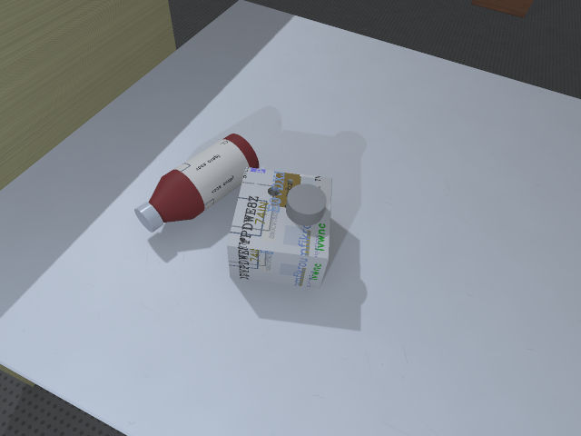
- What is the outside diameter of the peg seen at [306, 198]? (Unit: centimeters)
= 3.8
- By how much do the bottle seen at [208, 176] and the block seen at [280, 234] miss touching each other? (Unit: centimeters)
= 1.2
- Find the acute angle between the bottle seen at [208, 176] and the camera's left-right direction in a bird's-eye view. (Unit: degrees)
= 48
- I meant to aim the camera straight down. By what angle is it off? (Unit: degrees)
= 37
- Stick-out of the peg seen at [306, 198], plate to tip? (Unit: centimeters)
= 1.9
